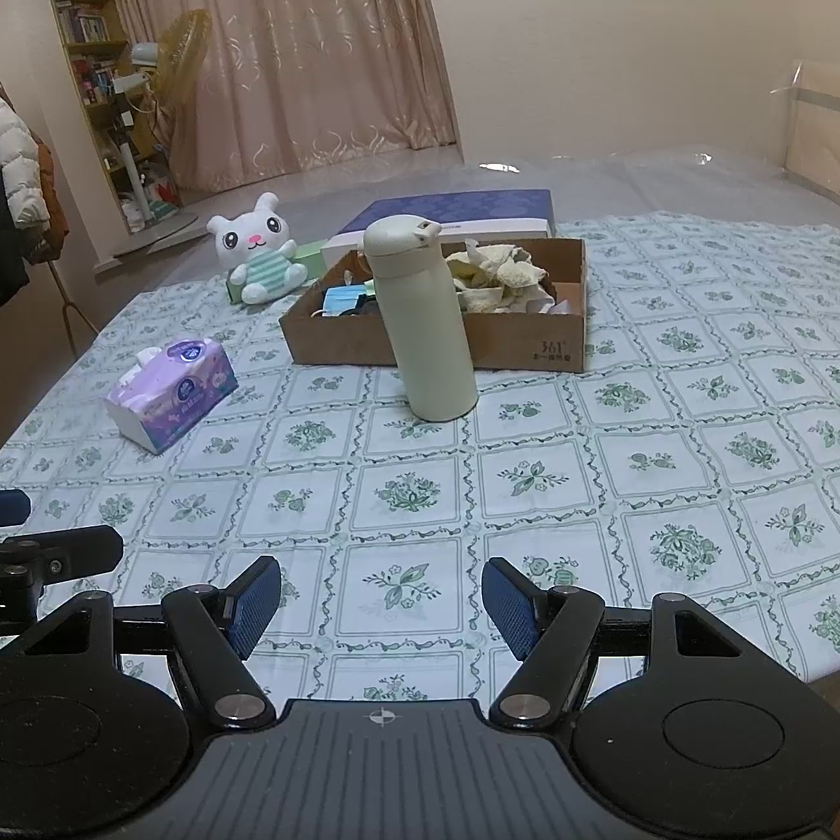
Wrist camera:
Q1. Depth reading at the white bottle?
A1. 37.9 centimetres

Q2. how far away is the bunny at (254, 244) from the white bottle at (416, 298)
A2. 45.6 centimetres

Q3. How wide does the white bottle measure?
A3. 6.5 centimetres

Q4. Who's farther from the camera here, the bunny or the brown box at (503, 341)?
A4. the bunny

